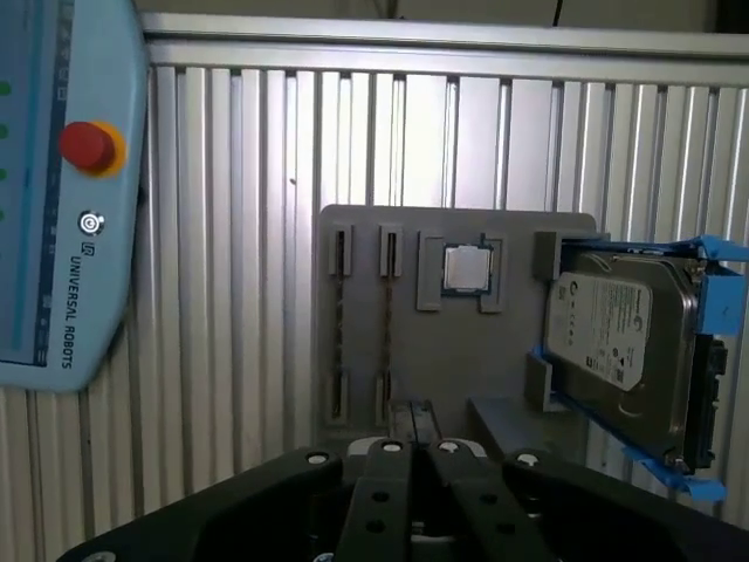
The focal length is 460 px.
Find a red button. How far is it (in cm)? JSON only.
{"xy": [87, 145], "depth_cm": 28.5}
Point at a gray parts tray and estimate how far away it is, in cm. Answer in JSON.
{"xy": [433, 299], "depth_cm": 33.9}
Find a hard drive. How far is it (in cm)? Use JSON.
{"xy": [633, 362], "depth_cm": 24.2}
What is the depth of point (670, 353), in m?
0.216
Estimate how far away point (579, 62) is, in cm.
33.9
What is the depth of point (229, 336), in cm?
35.3
